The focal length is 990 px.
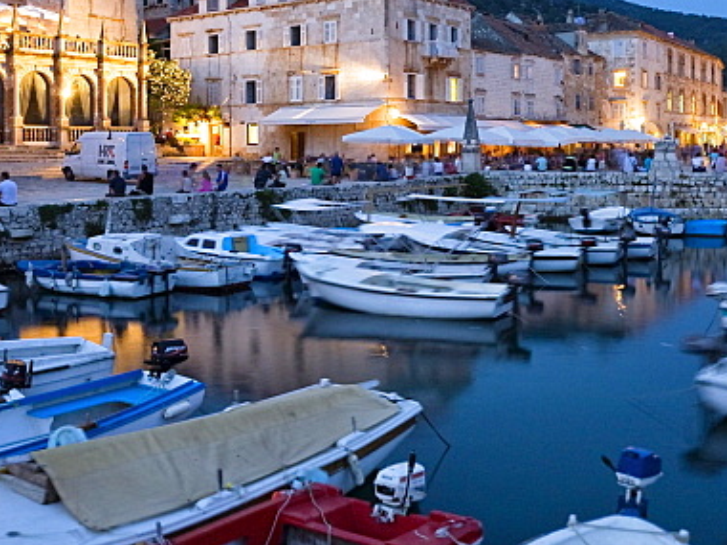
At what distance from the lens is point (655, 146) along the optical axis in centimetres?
6022

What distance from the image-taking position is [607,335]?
23.3m

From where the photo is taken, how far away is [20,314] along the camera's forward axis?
26.6m

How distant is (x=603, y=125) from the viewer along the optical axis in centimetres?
6958

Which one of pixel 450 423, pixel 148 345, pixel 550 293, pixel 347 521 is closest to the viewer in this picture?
pixel 347 521

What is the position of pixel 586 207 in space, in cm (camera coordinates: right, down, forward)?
(1067, -316, 4676)

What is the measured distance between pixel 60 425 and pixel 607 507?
7.07 metres

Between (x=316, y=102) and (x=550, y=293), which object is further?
(x=316, y=102)

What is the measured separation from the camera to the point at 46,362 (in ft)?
50.8

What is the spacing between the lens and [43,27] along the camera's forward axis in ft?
159

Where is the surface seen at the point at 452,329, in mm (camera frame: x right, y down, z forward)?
(2150, 1322, 23834)

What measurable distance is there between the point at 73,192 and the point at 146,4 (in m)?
39.5

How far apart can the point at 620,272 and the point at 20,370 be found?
22.7 m

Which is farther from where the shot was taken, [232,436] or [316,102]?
[316,102]

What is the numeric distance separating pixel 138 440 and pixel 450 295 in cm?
1467

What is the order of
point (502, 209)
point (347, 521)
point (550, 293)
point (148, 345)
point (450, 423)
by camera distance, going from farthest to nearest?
point (502, 209) > point (550, 293) > point (148, 345) > point (450, 423) > point (347, 521)

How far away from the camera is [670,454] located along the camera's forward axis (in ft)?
47.8

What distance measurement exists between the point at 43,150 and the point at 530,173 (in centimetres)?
2337

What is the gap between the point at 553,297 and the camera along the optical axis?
94.1 feet

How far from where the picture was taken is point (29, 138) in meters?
47.1

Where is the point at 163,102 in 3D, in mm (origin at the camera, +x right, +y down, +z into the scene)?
(-10868, -9402, 54329)

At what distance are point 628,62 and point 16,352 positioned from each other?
61.0 meters
